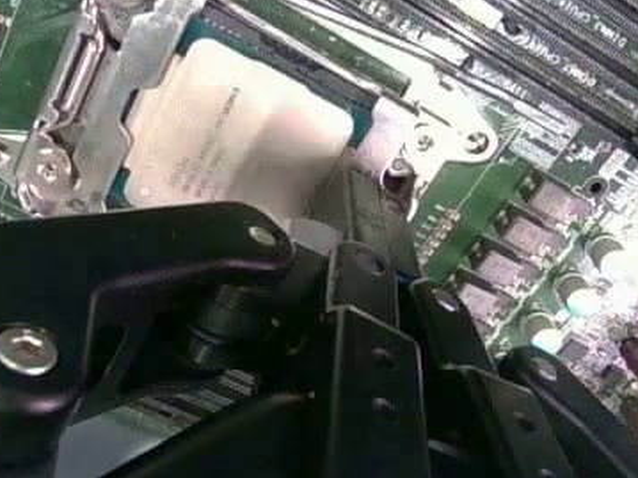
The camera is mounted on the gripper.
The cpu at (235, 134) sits 15.3 cm from the camera.
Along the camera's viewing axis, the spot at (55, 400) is 6.7 cm out.
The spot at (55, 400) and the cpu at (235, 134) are 9.5 cm apart.
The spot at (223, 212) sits 11.2 cm from the camera.
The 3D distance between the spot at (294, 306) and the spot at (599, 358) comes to 11.8 cm.
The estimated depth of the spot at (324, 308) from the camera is 10.5 cm.
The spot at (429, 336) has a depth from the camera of 11.4 cm.
